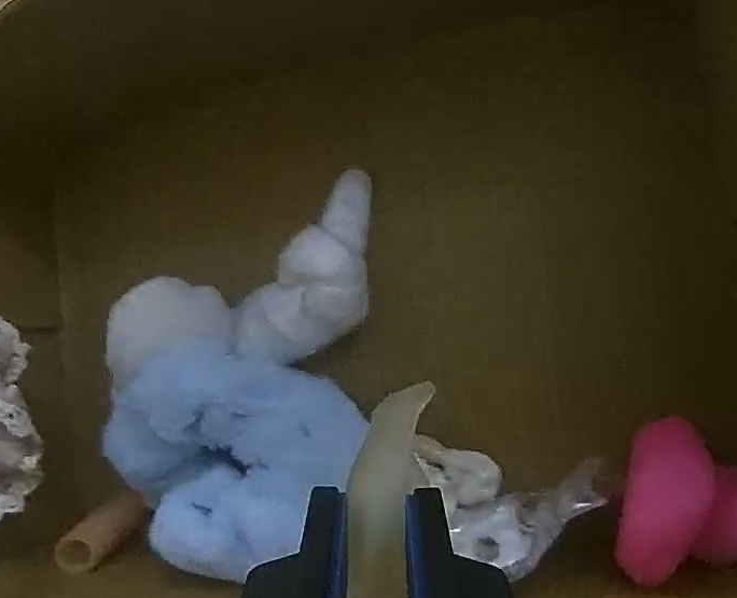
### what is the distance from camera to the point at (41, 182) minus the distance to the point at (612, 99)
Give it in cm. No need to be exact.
The point at (41, 182) sits 9 cm further back.

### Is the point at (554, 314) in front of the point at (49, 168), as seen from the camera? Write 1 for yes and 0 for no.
1

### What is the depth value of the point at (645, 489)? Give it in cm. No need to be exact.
Roughly 14 cm from the viewpoint.

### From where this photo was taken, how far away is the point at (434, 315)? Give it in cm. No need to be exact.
About 21 cm.

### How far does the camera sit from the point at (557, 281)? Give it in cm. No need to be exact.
I'd estimate 19 cm.

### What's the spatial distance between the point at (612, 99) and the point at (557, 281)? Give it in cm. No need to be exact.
Roughly 6 cm.

